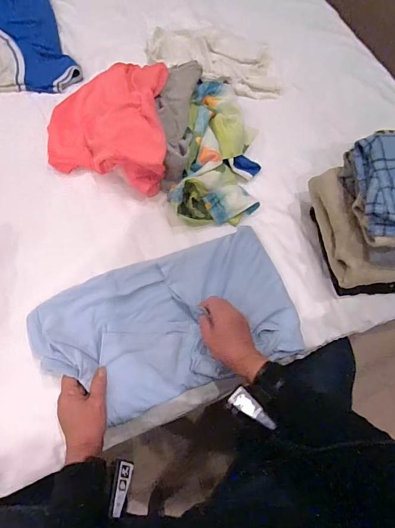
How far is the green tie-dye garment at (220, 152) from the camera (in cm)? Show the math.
Opposite edges: (219, 80), (212, 224)
Real size: about 29.1 cm
Size in the image = sqrt((219 - 212)^2 + (224 - 80)^2) = 144 px
Focal length: about 340 px
Depth = focal length * real size / size in the image = 340 * 29.1 / 144 = 68.7 cm
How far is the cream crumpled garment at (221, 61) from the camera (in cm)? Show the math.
Opposite edges: (148, 38), (281, 84)
Real size: about 33.5 cm
Size in the image = sqrt((281 - 148)^2 + (84 - 38)^2) = 141 px
Depth = focal length * real size / size in the image = 340 * 33.5 / 141 = 80.8 cm
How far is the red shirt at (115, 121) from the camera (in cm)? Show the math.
Opposite edges: (149, 65), (149, 196)
Real size: about 26.4 cm
Size in the image = 196 - 65 = 131 px
Depth = focal length * real size / size in the image = 340 * 26.4 / 131 = 68.5 cm
